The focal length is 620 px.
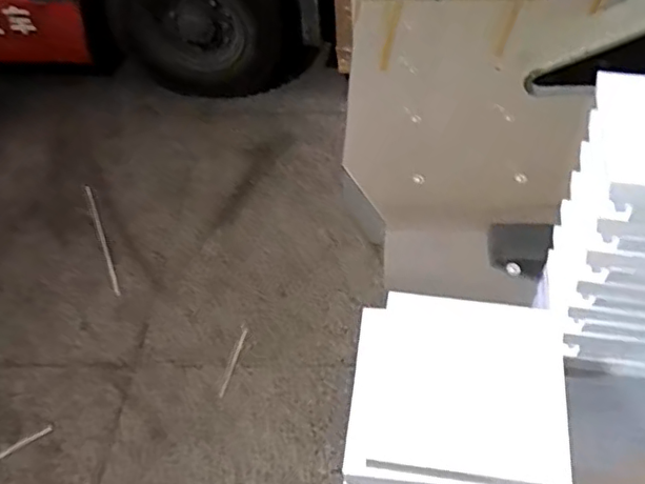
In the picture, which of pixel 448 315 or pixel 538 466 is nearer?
pixel 538 466

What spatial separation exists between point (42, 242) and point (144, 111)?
494mm

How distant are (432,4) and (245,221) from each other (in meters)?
0.966

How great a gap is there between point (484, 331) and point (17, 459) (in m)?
1.378

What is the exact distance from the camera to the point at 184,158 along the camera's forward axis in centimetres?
206.7

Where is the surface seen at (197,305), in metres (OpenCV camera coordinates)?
(-0.355, 0.178, 1.839)

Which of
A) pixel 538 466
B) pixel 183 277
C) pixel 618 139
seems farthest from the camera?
pixel 183 277

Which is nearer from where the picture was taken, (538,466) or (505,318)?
(538,466)

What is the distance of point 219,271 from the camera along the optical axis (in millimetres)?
1832

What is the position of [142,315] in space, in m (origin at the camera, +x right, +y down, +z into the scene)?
(-0.512, 0.205, 1.849)

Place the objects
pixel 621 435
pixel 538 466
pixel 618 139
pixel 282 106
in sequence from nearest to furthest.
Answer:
1. pixel 538 466
2. pixel 618 139
3. pixel 621 435
4. pixel 282 106

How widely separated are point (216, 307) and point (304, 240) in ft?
1.042

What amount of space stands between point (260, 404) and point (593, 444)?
0.971m

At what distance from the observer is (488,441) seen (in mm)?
486

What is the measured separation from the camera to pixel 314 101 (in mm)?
2408

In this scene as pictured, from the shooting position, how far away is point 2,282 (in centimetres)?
188.6

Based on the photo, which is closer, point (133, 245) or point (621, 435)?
point (621, 435)

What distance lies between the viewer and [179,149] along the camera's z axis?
2060 millimetres

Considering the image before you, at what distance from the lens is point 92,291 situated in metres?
1.808

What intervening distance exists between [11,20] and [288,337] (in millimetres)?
1492

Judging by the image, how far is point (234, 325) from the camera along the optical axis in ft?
5.894

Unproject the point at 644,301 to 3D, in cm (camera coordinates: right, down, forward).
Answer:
(31.3, 5.7, 59.2)

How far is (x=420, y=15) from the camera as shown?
2.064 m
